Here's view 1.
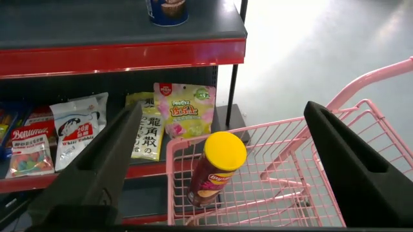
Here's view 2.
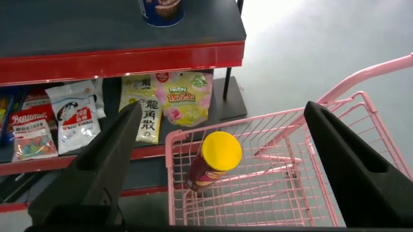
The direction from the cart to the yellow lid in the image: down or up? up
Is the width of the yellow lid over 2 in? Yes
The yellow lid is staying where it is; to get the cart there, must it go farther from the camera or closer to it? closer
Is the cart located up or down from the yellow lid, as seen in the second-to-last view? down
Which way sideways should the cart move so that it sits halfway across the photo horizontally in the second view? left
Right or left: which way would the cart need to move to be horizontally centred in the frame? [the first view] left
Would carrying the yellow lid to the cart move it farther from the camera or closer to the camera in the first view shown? farther
